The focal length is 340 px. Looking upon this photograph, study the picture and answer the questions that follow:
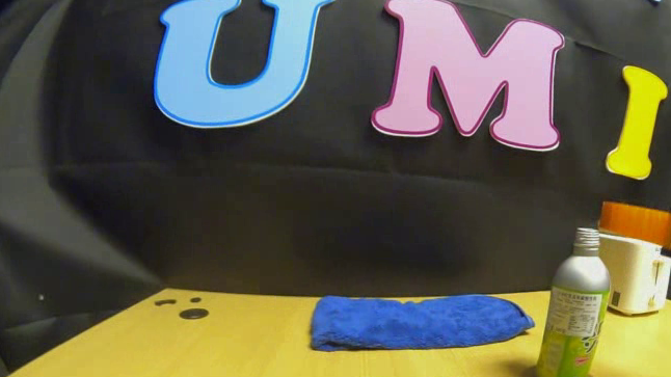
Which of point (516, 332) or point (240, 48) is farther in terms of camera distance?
point (240, 48)

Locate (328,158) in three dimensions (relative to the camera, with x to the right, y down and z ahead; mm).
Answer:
(-13, -59, 570)

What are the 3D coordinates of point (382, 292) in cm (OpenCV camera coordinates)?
(8.6, 22.3, 59.8)

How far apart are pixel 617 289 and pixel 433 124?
19.94 inches

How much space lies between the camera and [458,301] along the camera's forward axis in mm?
521

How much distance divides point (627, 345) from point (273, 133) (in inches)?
27.38

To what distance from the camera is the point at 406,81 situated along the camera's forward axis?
0.545 m

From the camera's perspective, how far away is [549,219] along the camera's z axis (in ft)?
1.865

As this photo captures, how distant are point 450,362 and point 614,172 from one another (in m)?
0.593

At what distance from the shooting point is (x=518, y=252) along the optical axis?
1.906 feet

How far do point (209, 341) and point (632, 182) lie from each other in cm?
91.1

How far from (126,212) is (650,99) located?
3.995 feet

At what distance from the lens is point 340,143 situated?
0.567 m

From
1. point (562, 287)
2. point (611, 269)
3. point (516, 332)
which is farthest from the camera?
point (611, 269)

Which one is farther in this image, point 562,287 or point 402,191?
point 402,191

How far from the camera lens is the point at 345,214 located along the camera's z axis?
22.98 inches

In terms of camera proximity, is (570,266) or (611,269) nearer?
(570,266)

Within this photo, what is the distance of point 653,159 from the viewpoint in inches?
20.73

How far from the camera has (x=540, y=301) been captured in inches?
21.06

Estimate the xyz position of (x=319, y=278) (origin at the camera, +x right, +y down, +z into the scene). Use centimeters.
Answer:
(-3.4, 19.0, 60.3)

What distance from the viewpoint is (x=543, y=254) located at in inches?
22.81

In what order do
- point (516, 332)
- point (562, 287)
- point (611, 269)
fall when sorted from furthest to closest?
point (611, 269), point (516, 332), point (562, 287)

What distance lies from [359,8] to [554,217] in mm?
604
